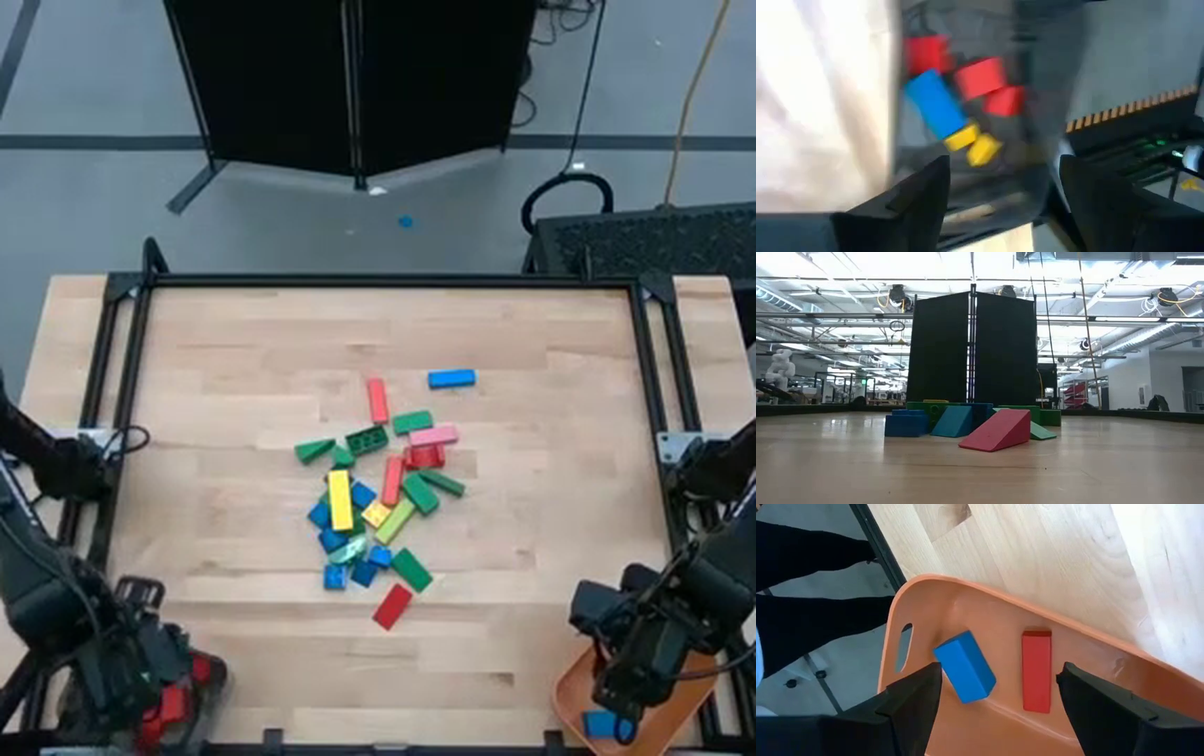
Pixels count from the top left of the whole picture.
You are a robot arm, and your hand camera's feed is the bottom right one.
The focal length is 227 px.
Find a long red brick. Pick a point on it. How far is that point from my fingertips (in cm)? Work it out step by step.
Where the fingertips would meet: pixel (1003, 669), depth ≈ 10.9 cm
Long red brick: pixel (1037, 670), depth ≈ 20.0 cm
Ahead = object depth - fingertip depth = 20.0 - 10.9 = 9.1 cm
Right of the fingertips ≈ 3.9 cm
Down from the fingertips ≈ 1.6 cm
Total distance = √(ahead² + right² + down²) = √(9.1² + 3.9² + 1.6²) = 10.0 cm
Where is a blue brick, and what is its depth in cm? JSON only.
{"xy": [964, 666], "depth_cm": 20.4}
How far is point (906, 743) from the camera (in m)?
0.07
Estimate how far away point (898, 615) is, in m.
0.16
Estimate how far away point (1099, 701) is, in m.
0.08
